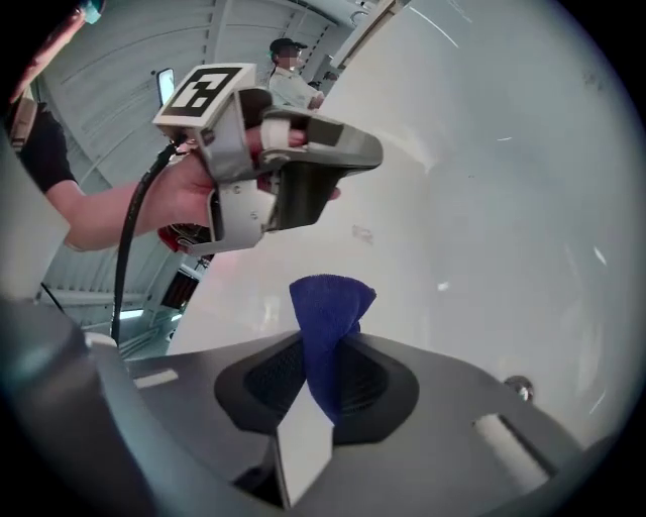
Of the two, point (225,221) and point (238,140), which is closest to the camera?
point (238,140)
Range to point (210,170) (centimeters)? Leave out the unit.
8
How far off is point (338,159) from whoever took this picture (centimeters)? Leave out the unit.
11
Where along the depth axis is point (295,213), counting from the camera (centimeters)? Leave out the unit.
15
What's the spatial distance between point (350,140) and point (322,154) (centimeters)? Leave out the unit.
3
